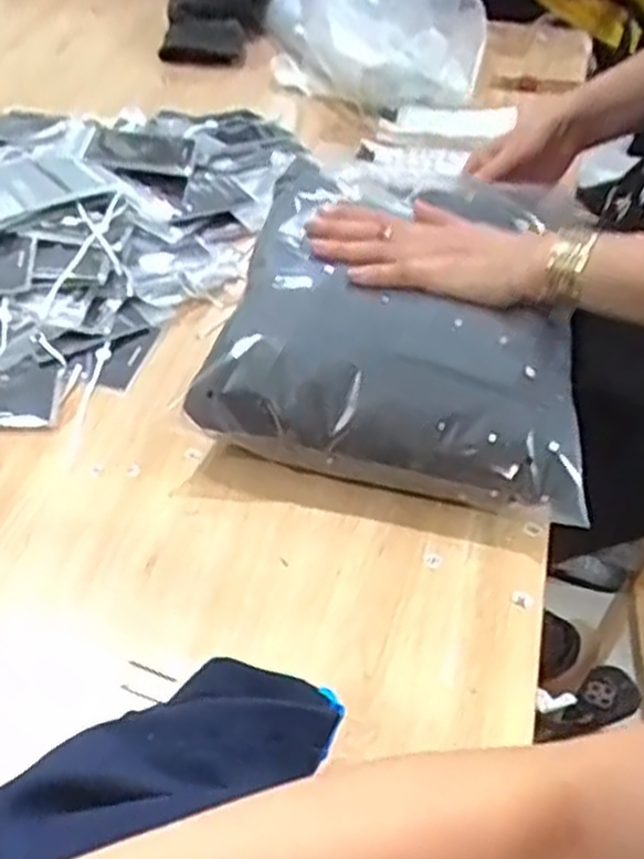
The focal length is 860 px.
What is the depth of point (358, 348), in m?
0.59
